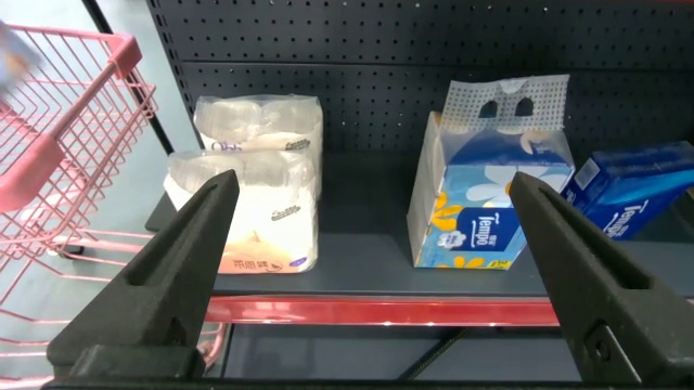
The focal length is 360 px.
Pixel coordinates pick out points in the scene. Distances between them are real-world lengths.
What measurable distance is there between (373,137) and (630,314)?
1.844ft

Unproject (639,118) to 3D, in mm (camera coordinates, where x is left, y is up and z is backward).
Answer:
(-484, 125, -584)

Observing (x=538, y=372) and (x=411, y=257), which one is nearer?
(x=411, y=257)

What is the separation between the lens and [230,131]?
44.8cm

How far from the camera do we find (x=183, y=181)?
381 millimetres

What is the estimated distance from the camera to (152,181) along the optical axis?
3.768ft

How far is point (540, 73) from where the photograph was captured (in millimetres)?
528

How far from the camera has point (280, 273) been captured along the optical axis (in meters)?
0.480

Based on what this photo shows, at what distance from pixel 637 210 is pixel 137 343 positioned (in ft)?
1.934

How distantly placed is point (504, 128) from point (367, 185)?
0.852 feet

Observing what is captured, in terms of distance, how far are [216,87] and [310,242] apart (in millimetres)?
303

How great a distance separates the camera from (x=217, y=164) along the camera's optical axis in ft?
1.308

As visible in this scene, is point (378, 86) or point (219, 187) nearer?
point (219, 187)

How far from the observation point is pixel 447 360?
77.4cm

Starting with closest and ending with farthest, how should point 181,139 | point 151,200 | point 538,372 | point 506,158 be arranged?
1. point 506,158
2. point 538,372
3. point 151,200
4. point 181,139

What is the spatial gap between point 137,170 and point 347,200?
3.038 feet

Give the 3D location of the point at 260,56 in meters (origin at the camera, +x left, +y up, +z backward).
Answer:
(0.125, 0.202, -0.520)

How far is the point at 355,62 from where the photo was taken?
20.62 inches

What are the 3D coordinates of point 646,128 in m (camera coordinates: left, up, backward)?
(-0.507, 0.112, -0.597)

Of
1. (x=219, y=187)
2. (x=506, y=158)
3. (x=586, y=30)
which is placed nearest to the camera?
(x=219, y=187)

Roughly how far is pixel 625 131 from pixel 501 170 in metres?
0.411

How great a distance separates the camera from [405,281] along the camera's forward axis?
1.576ft

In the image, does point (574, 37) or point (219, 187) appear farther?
point (574, 37)
